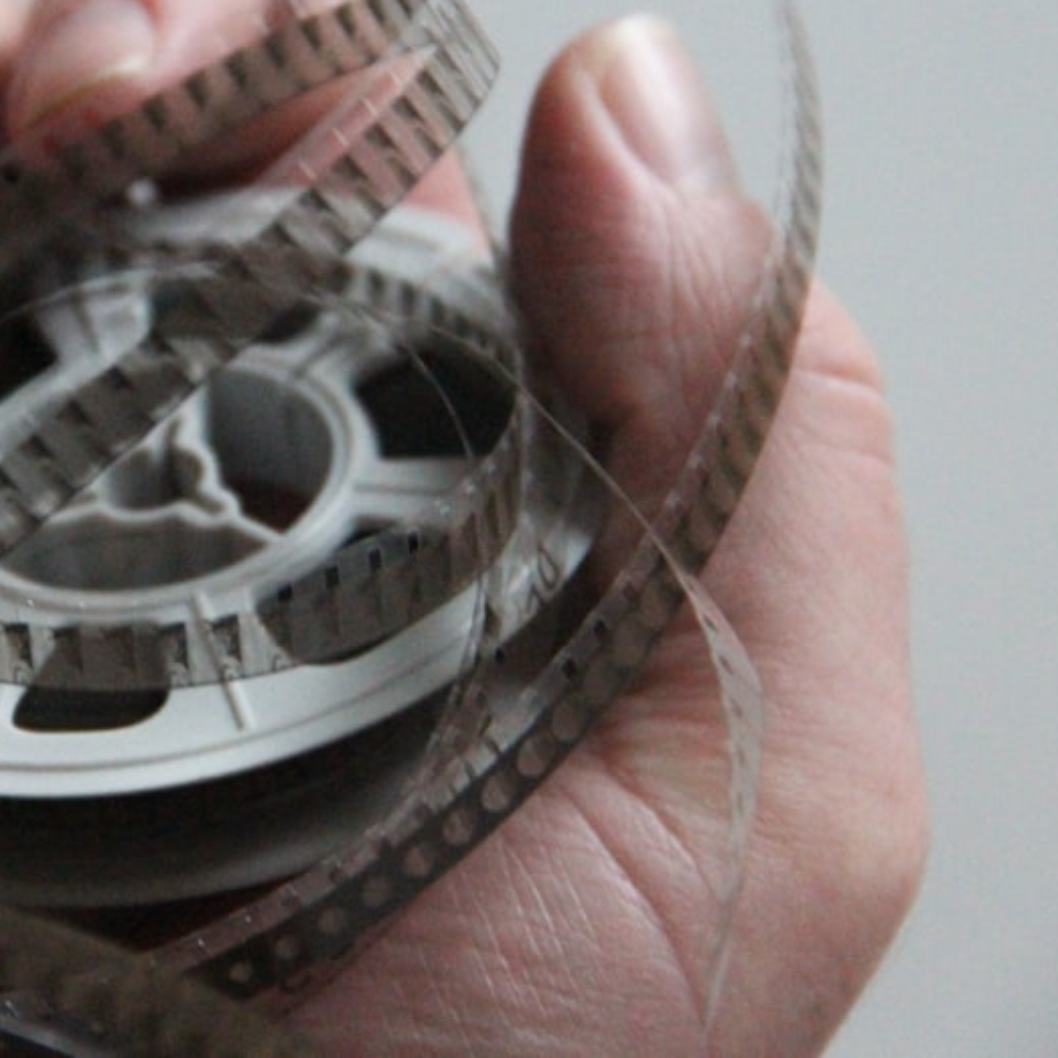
The z-distance from the camera to the coiled film loop seen at (173,347) is 25 cm.
The distance between the lens and the reel center hole seen at (193,493) is 28 cm.
In real life, the reel center hole seen at (193,493) is about 3 cm long.
